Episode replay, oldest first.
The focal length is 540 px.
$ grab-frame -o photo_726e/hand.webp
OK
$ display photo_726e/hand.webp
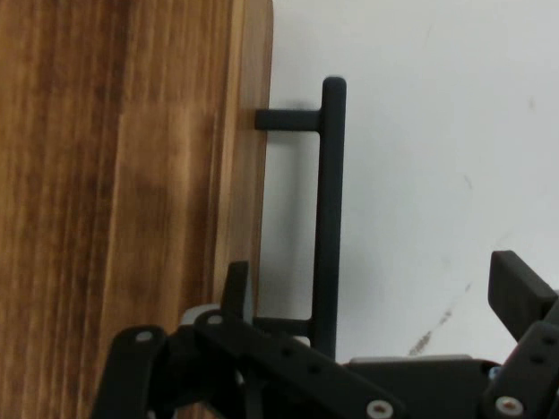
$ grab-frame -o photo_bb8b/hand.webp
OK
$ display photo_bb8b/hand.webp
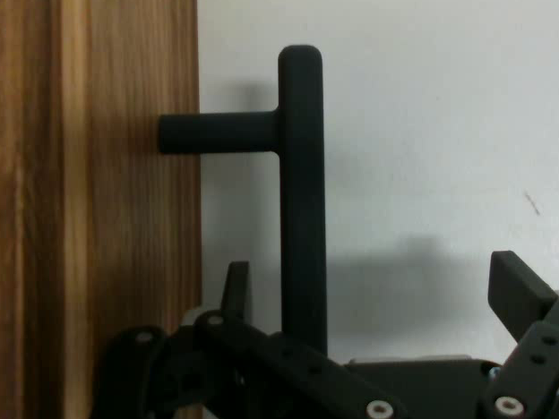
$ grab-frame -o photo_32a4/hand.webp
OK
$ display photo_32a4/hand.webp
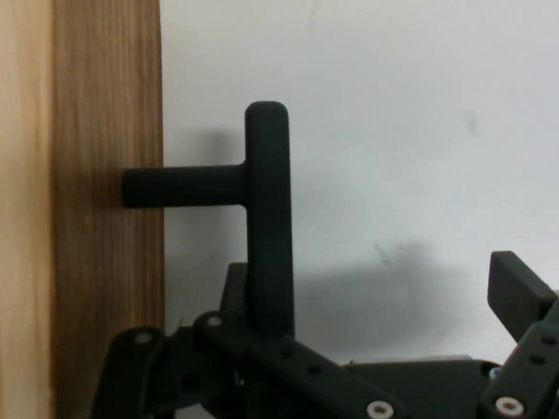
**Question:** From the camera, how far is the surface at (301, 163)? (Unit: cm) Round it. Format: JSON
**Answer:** {"answer_cm": 24}

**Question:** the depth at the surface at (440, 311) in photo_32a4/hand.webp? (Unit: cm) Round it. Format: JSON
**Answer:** {"answer_cm": 23}

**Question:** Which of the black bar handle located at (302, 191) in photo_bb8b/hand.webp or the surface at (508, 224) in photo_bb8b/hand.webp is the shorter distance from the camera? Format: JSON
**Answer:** {"answer": "black bar handle located at (302, 191) in photo_bb8b/hand.webp"}

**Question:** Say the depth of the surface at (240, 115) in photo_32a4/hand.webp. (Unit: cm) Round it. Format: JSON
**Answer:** {"answer_cm": 24}

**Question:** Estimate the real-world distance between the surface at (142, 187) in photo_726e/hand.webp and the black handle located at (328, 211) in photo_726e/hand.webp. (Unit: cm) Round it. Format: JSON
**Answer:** {"answer_cm": 11}

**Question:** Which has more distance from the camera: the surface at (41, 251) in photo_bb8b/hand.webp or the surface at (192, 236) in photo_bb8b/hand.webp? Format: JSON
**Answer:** {"answer": "surface at (192, 236) in photo_bb8b/hand.webp"}

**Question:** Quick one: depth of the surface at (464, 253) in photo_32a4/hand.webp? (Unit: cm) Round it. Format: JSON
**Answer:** {"answer_cm": 23}

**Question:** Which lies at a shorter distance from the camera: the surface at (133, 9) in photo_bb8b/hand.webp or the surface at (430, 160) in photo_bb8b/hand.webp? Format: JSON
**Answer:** {"answer": "surface at (133, 9) in photo_bb8b/hand.webp"}

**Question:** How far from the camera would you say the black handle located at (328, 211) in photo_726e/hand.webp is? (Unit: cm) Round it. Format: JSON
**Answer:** {"answer_cm": 32}

